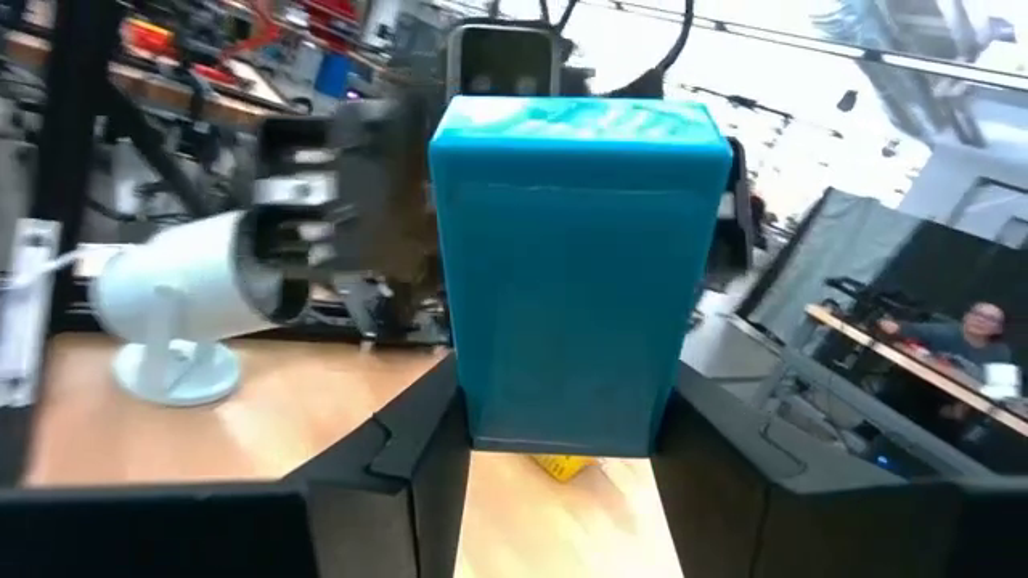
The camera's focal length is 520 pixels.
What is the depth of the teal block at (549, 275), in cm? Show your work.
Actual size: about 3.9 cm
Endpoints: (446, 273), (701, 279)
Apparent size = sqrt((701 - 446)^2 + (279 - 273)^2) = 255 px
Depth = focal length * actual size / apparent size = 520 * 3.9 / 255 = 8.0 cm
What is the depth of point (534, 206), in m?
0.07
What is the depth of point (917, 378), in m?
2.79
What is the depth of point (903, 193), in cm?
448.4
